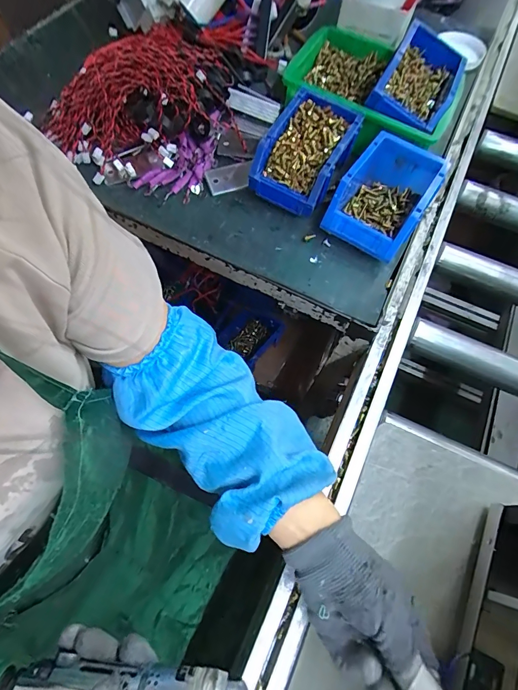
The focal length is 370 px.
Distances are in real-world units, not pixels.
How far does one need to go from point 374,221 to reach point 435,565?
427 millimetres

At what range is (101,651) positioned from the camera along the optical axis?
25.5cm

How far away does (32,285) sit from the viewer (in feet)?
0.647

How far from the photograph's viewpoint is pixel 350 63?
598 millimetres

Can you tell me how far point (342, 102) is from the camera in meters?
0.532

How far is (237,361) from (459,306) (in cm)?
70.1

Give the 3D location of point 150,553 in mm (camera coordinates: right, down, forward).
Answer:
(-124, 237, 419)

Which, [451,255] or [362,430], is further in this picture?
[451,255]

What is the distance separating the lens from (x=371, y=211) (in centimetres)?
52.9

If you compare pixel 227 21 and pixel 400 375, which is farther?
pixel 400 375

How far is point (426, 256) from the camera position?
21.67 inches

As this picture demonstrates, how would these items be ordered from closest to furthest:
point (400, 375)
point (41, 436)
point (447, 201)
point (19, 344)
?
point (19, 344)
point (41, 436)
point (447, 201)
point (400, 375)

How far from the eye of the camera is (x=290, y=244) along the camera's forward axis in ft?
1.684

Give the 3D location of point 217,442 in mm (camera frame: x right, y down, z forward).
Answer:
(-35, 81, 309)

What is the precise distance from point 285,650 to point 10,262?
403 mm

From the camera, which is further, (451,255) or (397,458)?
(451,255)

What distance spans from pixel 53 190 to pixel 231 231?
337 mm

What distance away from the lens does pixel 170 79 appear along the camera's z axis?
49.9cm

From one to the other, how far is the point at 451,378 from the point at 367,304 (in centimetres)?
81.2

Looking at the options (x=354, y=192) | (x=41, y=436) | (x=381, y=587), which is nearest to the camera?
(x=41, y=436)

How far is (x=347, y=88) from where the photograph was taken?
596mm

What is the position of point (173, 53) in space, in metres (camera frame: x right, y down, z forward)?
(-0.125, -0.428, 0.541)

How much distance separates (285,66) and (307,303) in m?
0.432
